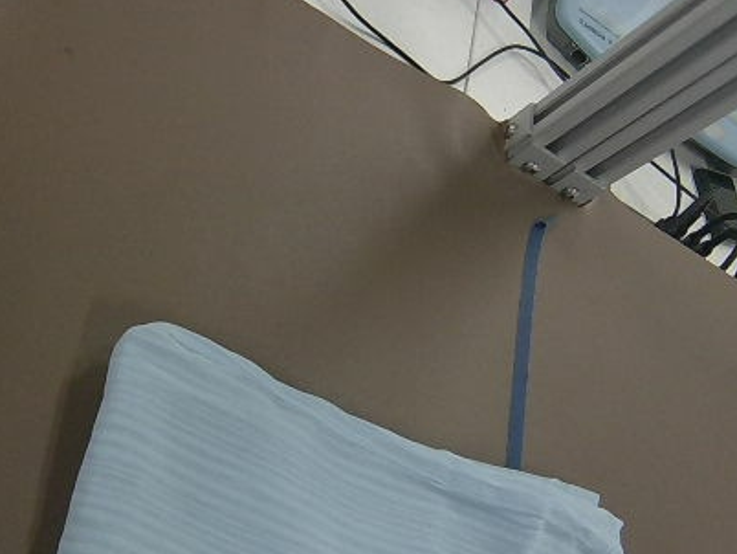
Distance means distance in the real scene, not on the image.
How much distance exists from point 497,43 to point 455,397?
1.417 feet

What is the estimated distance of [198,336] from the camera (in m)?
0.358

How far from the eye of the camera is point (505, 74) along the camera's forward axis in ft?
2.478

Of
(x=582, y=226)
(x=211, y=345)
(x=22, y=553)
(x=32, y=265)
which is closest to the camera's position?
(x=22, y=553)

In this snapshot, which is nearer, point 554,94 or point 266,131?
point 266,131

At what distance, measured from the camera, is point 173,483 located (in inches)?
12.93

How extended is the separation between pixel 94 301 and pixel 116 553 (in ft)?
0.332

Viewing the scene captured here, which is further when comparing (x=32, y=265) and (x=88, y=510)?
(x=32, y=265)

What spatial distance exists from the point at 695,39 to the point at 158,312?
11.45 inches

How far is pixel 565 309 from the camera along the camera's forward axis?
0.510 metres

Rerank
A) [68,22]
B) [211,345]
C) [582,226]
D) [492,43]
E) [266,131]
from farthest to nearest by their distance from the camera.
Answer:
[492,43] → [582,226] → [266,131] → [68,22] → [211,345]

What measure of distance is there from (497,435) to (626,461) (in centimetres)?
9.4

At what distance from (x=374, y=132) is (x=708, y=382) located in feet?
0.891

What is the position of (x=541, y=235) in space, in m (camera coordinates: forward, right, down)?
(0.524, 0.103, -0.024)

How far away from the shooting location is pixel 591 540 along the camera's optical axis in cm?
44.7

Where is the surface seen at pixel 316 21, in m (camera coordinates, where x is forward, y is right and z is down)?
(0.486, -0.030, -0.144)

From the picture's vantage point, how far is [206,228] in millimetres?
387

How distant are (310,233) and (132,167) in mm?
93

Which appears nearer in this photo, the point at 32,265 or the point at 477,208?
the point at 32,265

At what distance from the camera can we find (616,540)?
18.02 inches

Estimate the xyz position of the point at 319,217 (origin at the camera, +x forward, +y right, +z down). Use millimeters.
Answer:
(430, -25, -30)

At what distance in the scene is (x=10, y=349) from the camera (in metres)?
0.313

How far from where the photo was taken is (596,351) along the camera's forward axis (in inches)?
20.15
